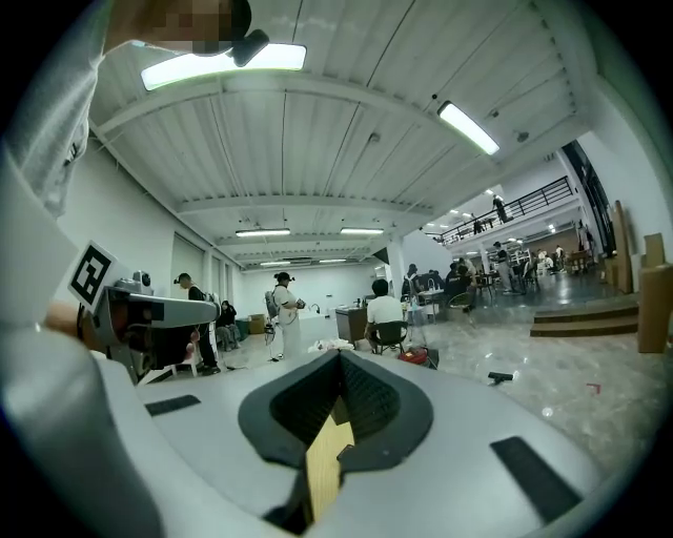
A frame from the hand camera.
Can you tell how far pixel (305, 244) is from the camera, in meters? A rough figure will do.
approximately 4.88 meters
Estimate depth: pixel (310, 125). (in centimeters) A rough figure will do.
approximately 138 centimeters
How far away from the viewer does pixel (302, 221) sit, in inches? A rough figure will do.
approximately 146 inches
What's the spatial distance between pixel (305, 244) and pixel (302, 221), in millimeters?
approximately 1243 millimeters
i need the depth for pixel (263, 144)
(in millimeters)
approximately 1510 millimeters
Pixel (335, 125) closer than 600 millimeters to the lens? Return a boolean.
false
